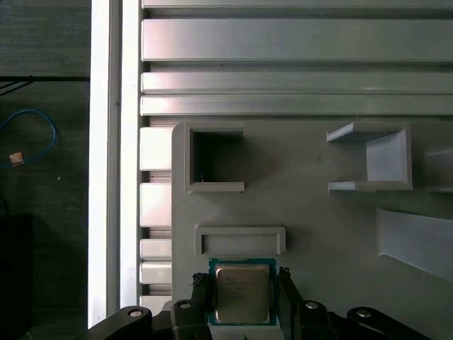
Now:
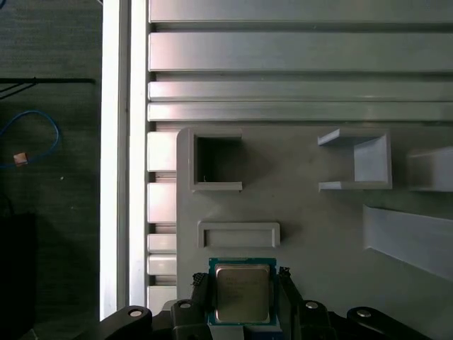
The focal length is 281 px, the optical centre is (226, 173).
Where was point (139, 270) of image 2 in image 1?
[130, 278]
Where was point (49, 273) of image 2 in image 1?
[45, 274]
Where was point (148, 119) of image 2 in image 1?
[141, 113]
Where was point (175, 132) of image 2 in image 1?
[171, 127]
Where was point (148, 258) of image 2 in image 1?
[141, 265]
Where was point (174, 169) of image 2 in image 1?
[169, 168]
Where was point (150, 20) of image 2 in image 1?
[143, 6]
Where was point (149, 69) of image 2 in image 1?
[142, 58]
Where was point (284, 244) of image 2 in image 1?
[290, 250]
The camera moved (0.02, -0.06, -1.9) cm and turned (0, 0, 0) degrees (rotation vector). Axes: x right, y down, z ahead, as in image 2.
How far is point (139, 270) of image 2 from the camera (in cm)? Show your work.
Match in image 1: (130, 278)
Lens distortion: small
Without the rotation = (130, 278) rotated by (0, 0, 0) degrees = (130, 278)
Disparity in x = 130 − 139 = -9 px, too small to triangulate
Depth by eye ≈ 21.7 cm
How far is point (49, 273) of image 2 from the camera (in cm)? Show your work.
Match in image 1: (45, 274)
Lens distortion: small
Without the rotation = (45, 274) rotated by (0, 0, 0) degrees = (45, 274)
Disparity in x = 45 − 49 = -4 px, too small to triangulate
Depth by eye ≈ 104.5 cm
